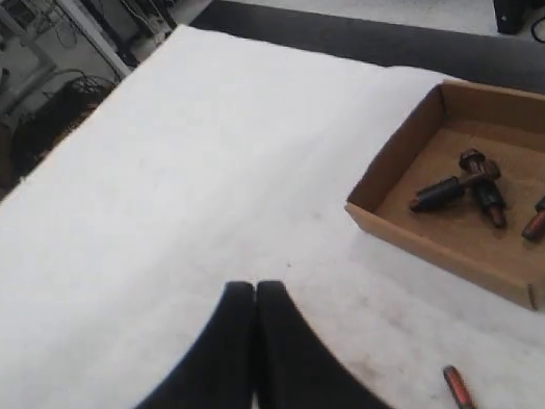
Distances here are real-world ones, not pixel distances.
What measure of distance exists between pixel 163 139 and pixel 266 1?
1.703 metres

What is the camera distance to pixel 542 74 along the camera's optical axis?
0.470 metres

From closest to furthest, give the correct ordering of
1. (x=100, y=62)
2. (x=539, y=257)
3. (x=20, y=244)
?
(x=539, y=257) → (x=20, y=244) → (x=100, y=62)

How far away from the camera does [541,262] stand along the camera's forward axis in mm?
375

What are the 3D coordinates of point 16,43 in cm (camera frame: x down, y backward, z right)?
(-105.8, -325.7, -168.3)

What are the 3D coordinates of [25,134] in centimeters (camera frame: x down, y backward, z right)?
(-28.5, -204.3, -100.9)

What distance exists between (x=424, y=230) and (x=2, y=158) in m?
2.009

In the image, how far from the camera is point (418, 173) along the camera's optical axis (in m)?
0.461

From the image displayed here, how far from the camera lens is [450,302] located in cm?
38.9

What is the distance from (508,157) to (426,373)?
0.192 m

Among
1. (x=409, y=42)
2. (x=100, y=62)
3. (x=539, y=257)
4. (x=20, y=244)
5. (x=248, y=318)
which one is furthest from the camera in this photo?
(x=100, y=62)

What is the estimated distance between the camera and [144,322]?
1.627ft

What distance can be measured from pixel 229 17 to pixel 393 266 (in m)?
0.528

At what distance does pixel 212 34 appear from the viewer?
0.767 metres

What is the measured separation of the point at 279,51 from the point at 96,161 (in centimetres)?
29.3

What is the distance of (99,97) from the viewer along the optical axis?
6.674ft

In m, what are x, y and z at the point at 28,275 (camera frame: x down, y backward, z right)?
(0.085, -0.613, -0.295)

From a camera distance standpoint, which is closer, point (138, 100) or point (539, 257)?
point (539, 257)

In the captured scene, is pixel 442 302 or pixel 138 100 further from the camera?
pixel 138 100

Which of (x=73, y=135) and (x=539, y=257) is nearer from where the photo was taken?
(x=539, y=257)

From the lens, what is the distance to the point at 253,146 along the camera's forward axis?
0.579 m

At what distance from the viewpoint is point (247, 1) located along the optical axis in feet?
7.363

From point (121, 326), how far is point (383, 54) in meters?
0.409
